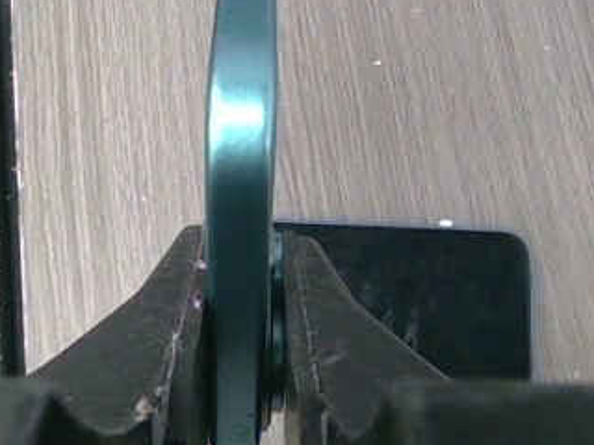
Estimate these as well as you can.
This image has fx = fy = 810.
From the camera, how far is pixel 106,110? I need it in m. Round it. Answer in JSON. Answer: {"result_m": 0.37}
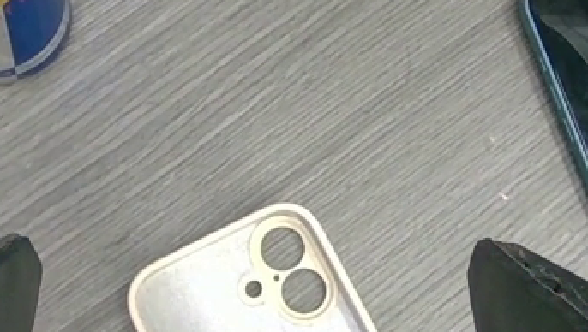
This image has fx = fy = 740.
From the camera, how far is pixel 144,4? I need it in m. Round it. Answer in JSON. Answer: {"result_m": 0.30}
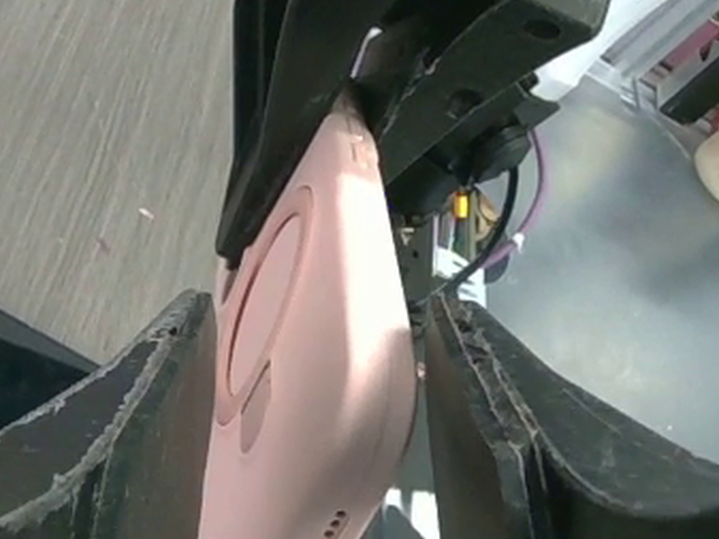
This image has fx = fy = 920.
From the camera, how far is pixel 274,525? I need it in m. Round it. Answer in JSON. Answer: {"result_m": 0.15}
